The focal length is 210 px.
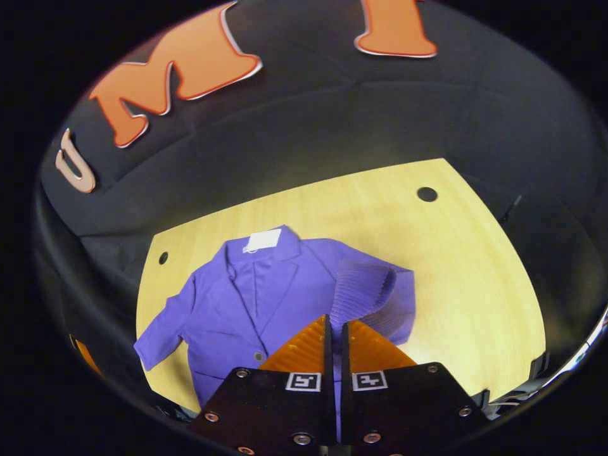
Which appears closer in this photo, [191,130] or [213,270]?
[191,130]

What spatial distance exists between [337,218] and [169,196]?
0.490m

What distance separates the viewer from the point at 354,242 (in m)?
0.417

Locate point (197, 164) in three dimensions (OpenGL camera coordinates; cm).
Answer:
(-25.8, 17.0, -42.1)

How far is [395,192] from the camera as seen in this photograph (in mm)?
473

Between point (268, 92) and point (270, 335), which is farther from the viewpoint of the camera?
point (270, 335)

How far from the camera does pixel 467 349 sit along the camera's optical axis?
0.197 meters

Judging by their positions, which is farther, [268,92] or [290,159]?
[290,159]

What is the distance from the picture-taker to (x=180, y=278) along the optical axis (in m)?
0.507

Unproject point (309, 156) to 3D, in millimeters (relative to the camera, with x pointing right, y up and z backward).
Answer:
(9, 193, -461)

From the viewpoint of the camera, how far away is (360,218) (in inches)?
17.90

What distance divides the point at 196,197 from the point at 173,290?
0.317 metres

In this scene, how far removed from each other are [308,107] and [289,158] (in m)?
0.157

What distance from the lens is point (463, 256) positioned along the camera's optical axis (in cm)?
30.8

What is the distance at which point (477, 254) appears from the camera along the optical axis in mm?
298

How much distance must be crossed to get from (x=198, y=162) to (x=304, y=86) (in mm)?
299

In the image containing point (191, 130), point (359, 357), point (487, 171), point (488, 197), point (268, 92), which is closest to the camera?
point (359, 357)

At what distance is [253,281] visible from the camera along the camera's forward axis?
42.7 cm

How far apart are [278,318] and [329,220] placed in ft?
0.892

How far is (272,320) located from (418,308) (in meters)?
0.267

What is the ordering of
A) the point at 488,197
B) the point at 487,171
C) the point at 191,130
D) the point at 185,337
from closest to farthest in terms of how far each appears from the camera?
the point at 191,130, the point at 185,337, the point at 487,171, the point at 488,197

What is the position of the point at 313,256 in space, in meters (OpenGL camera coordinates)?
(0.020, -0.066, -0.416)

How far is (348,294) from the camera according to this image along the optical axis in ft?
0.478
